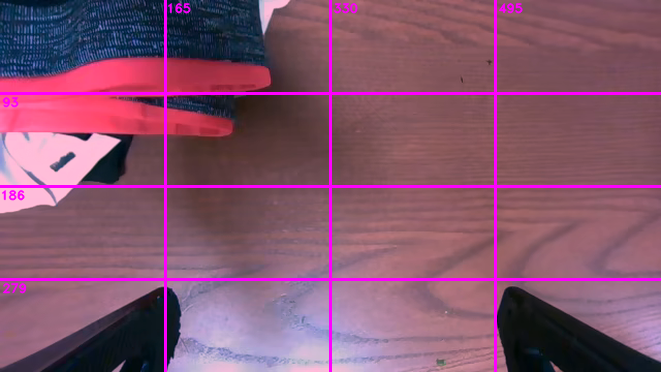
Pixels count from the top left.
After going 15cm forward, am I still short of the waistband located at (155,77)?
nope

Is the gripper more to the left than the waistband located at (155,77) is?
nope

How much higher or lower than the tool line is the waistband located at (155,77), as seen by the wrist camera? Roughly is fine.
up 5cm

